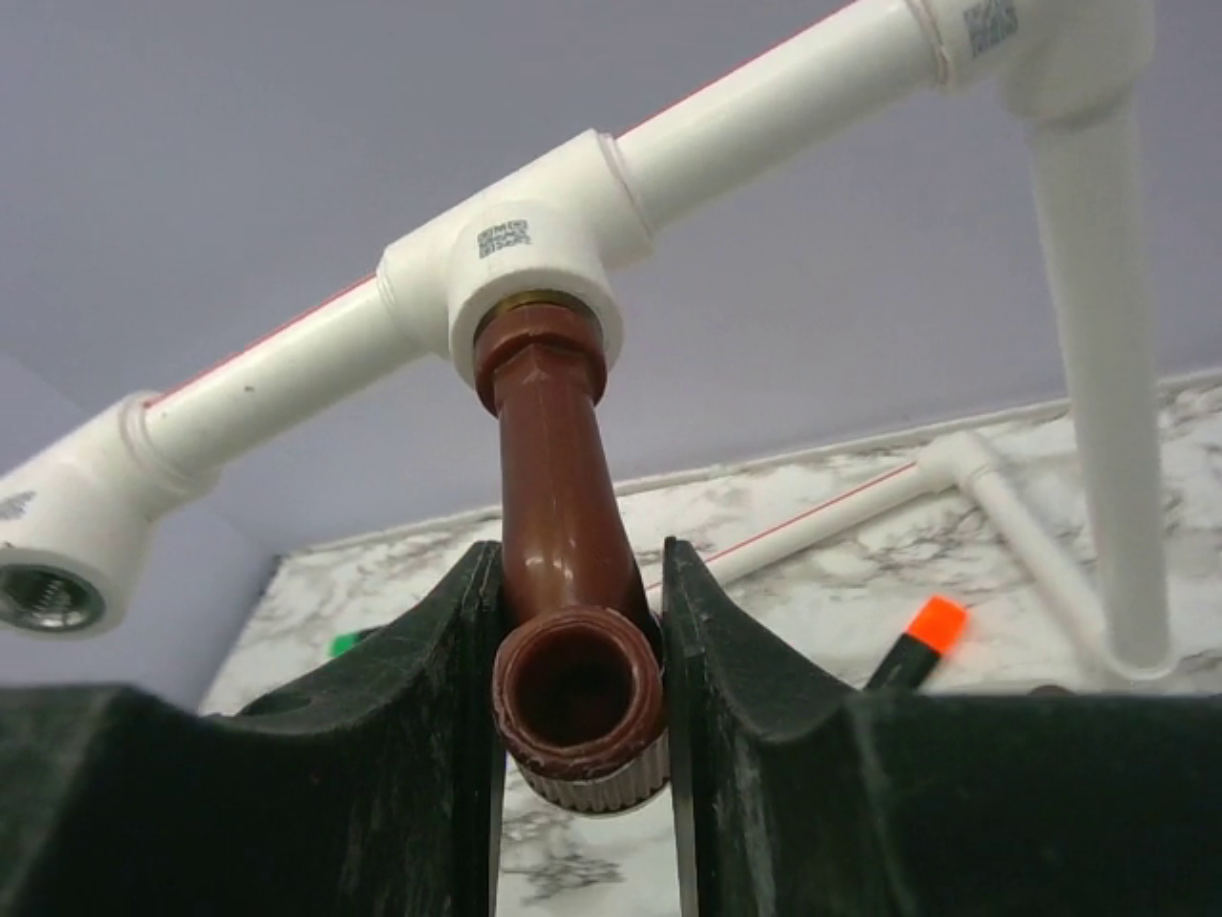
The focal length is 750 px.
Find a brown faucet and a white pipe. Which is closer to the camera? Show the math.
Brown faucet: at (579, 663), depth ~ 10.6 cm
White pipe: at (867, 56), depth ~ 17.1 cm
Compare the depths: 10.6 < 17.1
Answer: brown faucet
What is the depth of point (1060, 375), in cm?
53.7
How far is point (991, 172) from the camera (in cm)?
45.0
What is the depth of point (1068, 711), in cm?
3.3
